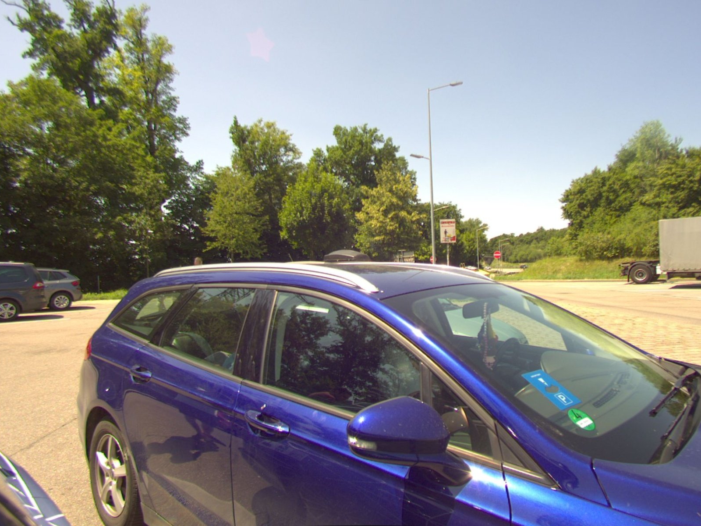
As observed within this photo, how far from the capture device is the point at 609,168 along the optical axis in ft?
158

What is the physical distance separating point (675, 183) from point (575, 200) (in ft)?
38.8

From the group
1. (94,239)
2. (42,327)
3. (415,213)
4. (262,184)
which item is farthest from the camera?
(262,184)

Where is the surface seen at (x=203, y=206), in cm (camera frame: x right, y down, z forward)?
(-1341, -506, 4071)

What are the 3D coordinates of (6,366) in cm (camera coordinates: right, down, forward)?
(-534, 157, 701)

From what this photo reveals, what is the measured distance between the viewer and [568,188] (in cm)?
4858

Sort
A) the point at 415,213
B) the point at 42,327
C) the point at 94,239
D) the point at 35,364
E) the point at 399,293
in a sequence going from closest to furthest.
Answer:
1. the point at 399,293
2. the point at 35,364
3. the point at 42,327
4. the point at 415,213
5. the point at 94,239

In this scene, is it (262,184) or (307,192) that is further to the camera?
(262,184)

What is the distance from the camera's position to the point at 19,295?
523 inches

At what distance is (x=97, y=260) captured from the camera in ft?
101

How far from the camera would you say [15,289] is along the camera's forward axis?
43.3ft

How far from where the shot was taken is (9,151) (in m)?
25.1

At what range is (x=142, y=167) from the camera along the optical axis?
3180 centimetres

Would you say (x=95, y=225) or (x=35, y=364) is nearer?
(x=35, y=364)

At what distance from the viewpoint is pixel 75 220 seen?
27.6 metres

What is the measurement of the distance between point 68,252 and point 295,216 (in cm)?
1528

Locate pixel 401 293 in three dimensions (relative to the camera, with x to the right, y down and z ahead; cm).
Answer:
(30, 17, 250)

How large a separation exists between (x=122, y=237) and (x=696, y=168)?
1745 inches

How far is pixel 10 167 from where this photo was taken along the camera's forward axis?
26259mm

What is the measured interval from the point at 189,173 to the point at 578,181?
42665 mm

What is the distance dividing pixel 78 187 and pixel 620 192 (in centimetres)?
4805

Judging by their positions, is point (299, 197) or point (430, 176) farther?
point (299, 197)

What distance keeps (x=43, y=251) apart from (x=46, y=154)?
6.04 metres
